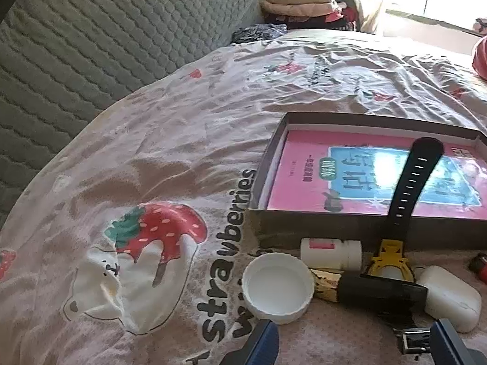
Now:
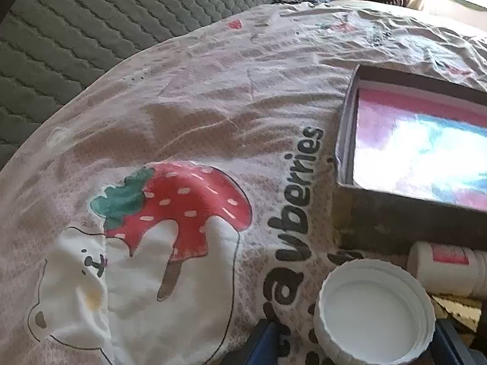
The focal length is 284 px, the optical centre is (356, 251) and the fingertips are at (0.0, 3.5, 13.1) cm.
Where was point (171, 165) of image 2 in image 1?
[156, 204]
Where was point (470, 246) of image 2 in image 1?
[340, 238]
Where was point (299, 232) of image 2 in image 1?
[235, 240]
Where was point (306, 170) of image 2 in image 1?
[243, 201]
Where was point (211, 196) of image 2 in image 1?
[182, 222]
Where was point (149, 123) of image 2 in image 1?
[136, 174]
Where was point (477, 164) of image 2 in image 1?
[380, 178]
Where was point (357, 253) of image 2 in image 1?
[269, 250]
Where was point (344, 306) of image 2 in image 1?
[261, 282]
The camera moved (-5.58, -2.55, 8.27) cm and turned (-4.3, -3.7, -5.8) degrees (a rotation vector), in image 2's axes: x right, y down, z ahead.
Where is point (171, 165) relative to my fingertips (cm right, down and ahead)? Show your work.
Match in image 1: (156, 204)
Lens distortion: too large to triangulate
Depth ≈ 14.9 cm
Right of the camera ≈ -12.0 cm
Down from the camera ≈ -5.6 cm
From the fingertips = (right, down, depth) − fingertips = (-12.0, -5.6, 14.9) − (0.0, 3.5, 13.1) = (-12.0, -9.1, 1.8) cm
Is that point where the fingertips would close? no
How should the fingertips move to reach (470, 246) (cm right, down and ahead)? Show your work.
Match in image 1: (340, 238)
Lens distortion: small
Corrected for the turn = (340, 238) rotated by (4.3, 3.7, 5.8) degrees = (361, 216)
Disparity in x = 361 − 470 = -109 px
Pixels from centre = 361 − 356 = 5 px
Depth = (focal length × move right − pixels from centre × move ahead) / disparity = (284 × (-5.58) − 5 × 8.27) / (-109) = (-1584.72 − 41.35) / (-109) = -1626.07 / (-109) = 14.9 cm
Right of the camera ≈ 6.3 cm
Down from the camera ≈ -0.2 cm
From the fingertips = (right, down, depth) − fingertips = (6.3, -0.2, 14.9) − (0.0, 3.5, 13.1) = (6.3, -3.7, 1.8) cm
Is that point where the fingertips would close? no
